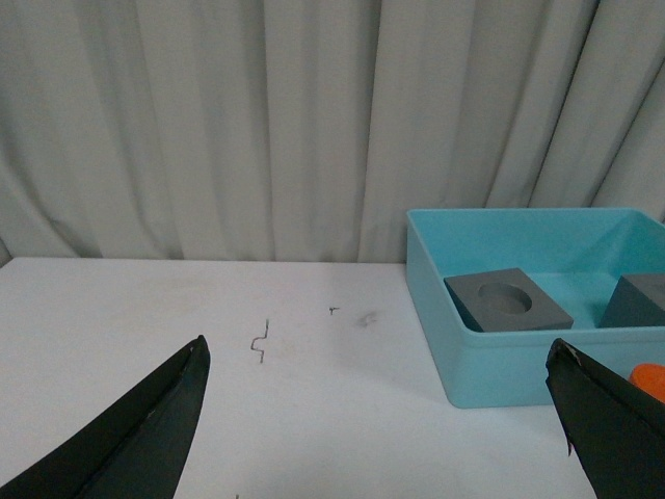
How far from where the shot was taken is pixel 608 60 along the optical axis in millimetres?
446

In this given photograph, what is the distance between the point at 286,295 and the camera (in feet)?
1.801

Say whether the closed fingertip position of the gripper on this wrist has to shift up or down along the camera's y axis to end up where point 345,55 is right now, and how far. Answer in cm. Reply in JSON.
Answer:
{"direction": "up", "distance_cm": 23.8}

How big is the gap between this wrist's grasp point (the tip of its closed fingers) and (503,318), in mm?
321

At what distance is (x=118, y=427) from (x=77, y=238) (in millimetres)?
641

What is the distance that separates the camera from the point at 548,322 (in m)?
0.379

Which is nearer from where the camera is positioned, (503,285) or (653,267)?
(503,285)

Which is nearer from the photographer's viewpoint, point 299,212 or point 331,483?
point 331,483

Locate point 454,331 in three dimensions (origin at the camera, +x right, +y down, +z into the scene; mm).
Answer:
(109, 67, 366)

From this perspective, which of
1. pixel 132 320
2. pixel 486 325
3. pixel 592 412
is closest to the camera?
pixel 592 412

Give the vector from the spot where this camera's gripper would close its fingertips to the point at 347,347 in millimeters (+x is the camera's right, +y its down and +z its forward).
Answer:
(9, 83, 369)

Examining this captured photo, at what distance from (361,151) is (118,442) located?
1.579 feet

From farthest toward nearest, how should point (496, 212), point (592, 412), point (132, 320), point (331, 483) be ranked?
1. point (496, 212)
2. point (132, 320)
3. point (331, 483)
4. point (592, 412)

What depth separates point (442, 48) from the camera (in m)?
0.440

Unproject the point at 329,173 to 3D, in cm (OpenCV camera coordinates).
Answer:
(-0.3, -10.5, 53.0)

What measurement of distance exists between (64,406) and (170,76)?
0.357m

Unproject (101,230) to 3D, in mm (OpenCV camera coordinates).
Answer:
(-324, -36, 580)

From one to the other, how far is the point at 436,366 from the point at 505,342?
114 mm

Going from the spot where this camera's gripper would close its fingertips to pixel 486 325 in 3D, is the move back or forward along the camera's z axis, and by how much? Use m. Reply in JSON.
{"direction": "forward", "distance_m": 0.272}

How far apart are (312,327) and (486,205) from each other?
0.285m

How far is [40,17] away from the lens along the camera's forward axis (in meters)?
0.418

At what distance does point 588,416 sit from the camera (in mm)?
85

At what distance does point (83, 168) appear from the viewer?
1.693ft

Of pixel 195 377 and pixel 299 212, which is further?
pixel 299 212

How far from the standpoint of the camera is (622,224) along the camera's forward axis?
22.09 inches

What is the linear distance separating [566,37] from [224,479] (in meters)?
0.545

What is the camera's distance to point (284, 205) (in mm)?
554
